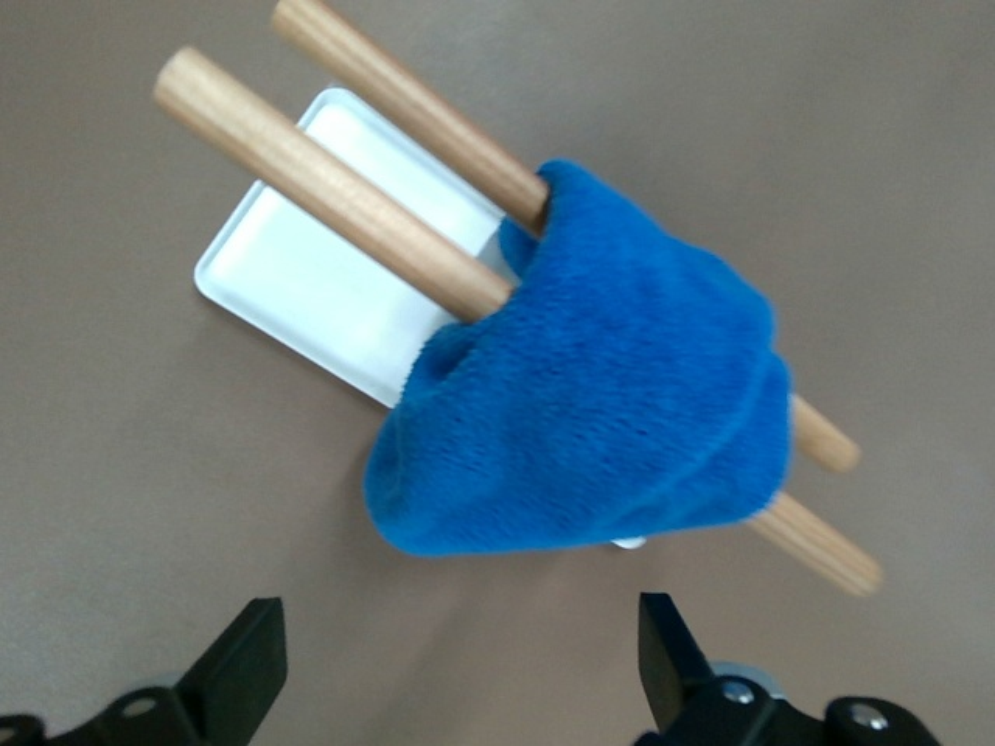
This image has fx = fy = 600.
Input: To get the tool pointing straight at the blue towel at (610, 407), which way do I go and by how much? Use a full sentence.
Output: Before approaching the blue towel, the arm must first move 3.5 centimeters to the right and 5.8 centimeters up.
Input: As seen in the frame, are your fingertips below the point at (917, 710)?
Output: No.
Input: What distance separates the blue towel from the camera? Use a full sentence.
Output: The blue towel appears at a camera distance of 13.9 centimeters.
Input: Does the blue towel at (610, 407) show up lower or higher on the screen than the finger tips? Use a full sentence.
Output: In the image, the blue towel at (610, 407) appears higher than the finger tips.
